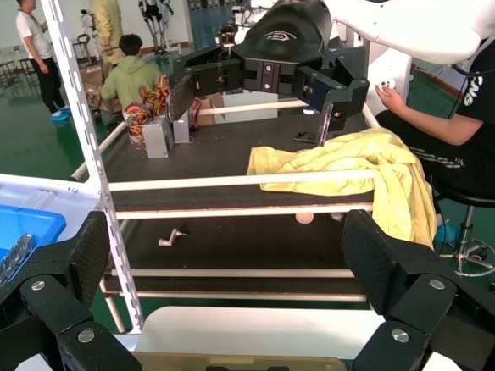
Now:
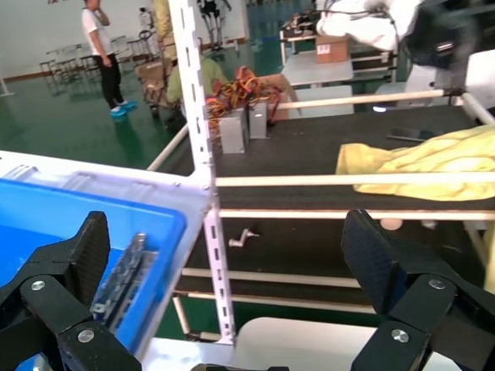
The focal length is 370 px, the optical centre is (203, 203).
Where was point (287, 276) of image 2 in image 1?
[210, 270]
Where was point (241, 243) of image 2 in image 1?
[169, 243]
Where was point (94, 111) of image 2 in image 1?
[35, 115]
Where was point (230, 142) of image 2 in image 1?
[155, 147]
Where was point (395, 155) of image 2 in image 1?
[296, 156]
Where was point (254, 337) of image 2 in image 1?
[158, 324]
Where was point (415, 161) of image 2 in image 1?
[310, 161]
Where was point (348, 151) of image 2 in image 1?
[257, 153]
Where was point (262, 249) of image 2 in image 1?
[189, 247]
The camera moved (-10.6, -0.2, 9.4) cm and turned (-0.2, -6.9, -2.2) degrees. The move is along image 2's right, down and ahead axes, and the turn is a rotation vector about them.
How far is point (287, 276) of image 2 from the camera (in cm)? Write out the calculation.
In image 1: (210, 270)
Lens distortion: small
With the camera's turn undone = (210, 270) rotated by (0.2, 6.9, 2.2) degrees = (252, 270)
Parallax in x = 252 - 287 = -35 px
Pixels from centre = 252 - 203 = 49 px
Depth = (focal length · move right - pixels from centre · move ahead) / parallax = (370 · (-10.6) - 49 · 9.4) / (-35) = (-3922 - 460.6) / (-35) = -4382.6 / (-35) = 125.2 cm
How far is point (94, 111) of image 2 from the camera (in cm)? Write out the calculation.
In image 1: (35, 115)
Lens distortion: small
With the camera's turn undone = (35, 115) rotated by (0.2, 6.9, 2.2) degrees = (89, 112)
Parallax in x = 89 - 94 = -5 px, too small to triangulate
Depth by eye ≈ 485.2 cm
